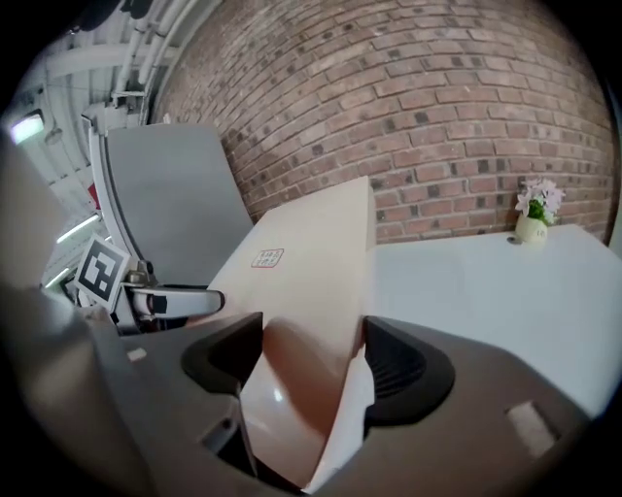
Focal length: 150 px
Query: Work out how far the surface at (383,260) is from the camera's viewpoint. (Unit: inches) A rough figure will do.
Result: around 18 inches
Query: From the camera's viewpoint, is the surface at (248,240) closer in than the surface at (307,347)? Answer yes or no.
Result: no
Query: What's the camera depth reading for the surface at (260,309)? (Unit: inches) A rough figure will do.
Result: around 4 inches
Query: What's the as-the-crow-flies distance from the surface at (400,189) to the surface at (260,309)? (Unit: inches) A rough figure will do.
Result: around 20 inches
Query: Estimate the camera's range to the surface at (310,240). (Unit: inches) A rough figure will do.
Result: around 5 inches
